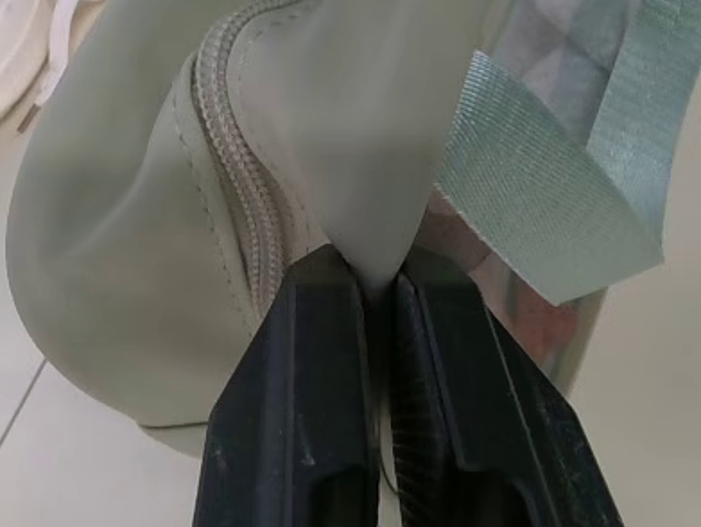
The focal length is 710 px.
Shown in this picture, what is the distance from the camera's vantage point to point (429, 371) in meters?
0.07

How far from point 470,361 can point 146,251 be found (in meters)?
0.06

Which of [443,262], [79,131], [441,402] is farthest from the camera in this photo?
[79,131]

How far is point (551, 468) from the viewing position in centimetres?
6.4

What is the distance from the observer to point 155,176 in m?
0.10

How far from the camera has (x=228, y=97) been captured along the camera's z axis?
99mm

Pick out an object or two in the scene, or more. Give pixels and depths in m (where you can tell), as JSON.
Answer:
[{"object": "zipper track", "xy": [237, 169], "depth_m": 0.101}, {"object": "mint strap", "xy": [621, 124]}]

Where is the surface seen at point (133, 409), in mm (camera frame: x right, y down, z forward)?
(-42, 29, 138)

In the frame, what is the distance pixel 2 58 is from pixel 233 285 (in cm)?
28.5

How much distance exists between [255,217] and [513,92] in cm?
4.3

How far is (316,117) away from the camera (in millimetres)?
89

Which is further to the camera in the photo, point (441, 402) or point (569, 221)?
point (569, 221)

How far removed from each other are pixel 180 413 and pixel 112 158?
0.05 metres

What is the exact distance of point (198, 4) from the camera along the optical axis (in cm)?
11.9

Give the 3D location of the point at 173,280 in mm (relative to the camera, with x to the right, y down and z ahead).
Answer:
(-29, 3, 114)

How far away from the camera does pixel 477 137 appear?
10.6cm

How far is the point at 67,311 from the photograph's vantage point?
0.392 feet

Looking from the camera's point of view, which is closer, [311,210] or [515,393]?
[515,393]
